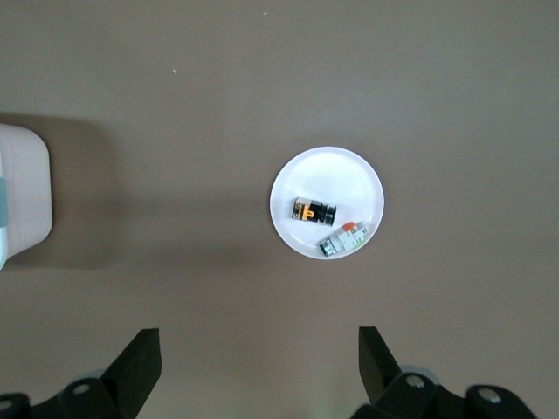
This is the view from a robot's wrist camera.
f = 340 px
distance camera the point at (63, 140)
Around 557 mm.

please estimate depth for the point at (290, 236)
Around 569 mm.

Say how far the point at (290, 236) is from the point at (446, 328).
Around 329 mm.

